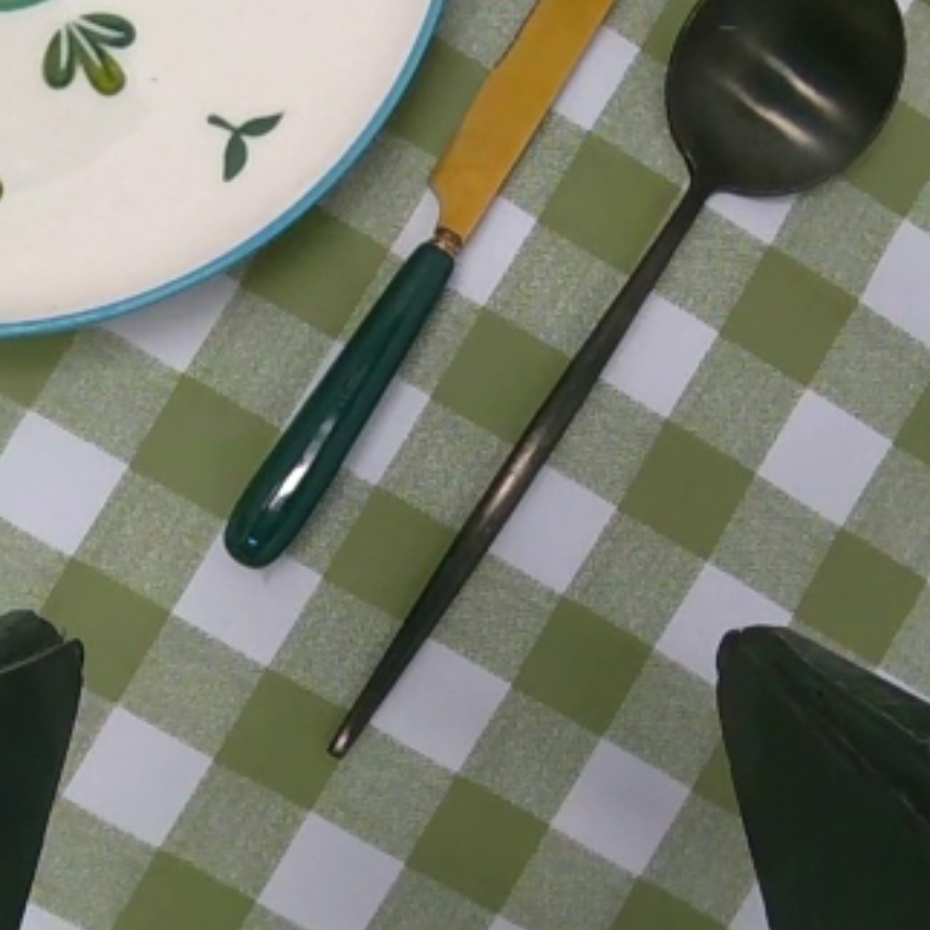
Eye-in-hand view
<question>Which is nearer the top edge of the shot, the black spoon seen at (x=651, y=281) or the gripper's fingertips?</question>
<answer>The black spoon seen at (x=651, y=281)</answer>
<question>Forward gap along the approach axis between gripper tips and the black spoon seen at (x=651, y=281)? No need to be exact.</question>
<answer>Around 12 cm</answer>
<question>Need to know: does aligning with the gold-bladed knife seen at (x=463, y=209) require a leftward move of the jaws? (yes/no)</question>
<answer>No</answer>
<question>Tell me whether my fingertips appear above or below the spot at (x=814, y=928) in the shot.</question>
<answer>Above</answer>
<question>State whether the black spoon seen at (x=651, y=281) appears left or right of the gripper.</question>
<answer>Right</answer>
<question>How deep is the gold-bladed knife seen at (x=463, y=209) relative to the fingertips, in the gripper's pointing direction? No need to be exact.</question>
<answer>Around 13 cm</answer>
